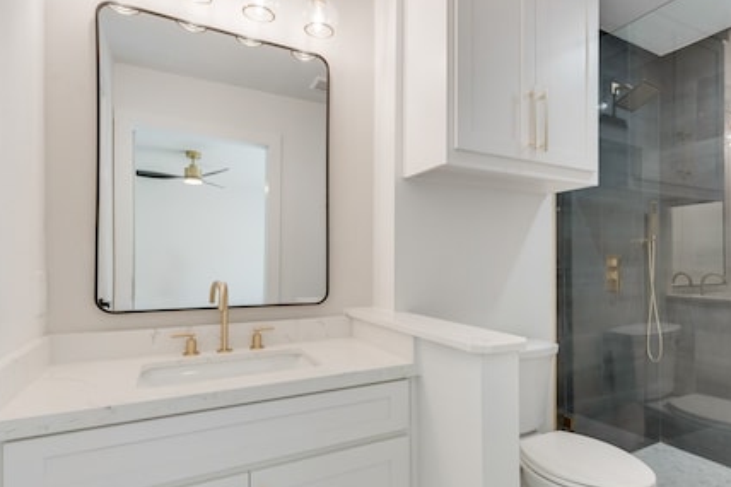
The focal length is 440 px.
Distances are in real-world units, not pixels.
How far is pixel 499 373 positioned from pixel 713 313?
1572 millimetres

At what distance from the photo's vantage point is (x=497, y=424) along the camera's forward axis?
112cm

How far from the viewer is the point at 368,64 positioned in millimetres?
1909

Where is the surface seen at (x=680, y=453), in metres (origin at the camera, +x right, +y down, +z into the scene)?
(1.54, 1.03, 1.89)

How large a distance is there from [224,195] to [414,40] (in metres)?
0.90

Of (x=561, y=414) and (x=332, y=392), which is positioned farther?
(x=561, y=414)

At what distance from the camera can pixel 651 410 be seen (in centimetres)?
206

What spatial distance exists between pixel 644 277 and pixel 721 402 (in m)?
0.68

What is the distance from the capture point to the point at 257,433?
3.84 feet

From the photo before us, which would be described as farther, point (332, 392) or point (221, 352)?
point (221, 352)

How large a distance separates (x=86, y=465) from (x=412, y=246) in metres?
1.15

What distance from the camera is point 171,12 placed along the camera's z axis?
165cm

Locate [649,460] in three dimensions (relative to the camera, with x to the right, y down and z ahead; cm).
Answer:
(141, 108, 194)

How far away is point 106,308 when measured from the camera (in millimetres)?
1539

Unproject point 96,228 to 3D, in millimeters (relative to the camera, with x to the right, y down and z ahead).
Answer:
(-839, -42, 1543)

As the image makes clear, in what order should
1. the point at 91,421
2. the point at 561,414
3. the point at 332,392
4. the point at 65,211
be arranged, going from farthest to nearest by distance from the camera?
the point at 561,414 > the point at 65,211 > the point at 332,392 > the point at 91,421

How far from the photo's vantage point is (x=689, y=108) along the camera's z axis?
1993 millimetres

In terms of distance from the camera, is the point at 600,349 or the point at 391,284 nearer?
the point at 391,284

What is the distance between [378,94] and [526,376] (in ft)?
4.31

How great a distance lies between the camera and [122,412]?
3.47ft

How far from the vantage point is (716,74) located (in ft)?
6.28

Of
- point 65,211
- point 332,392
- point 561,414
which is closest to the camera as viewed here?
point 332,392

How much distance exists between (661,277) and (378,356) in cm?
161
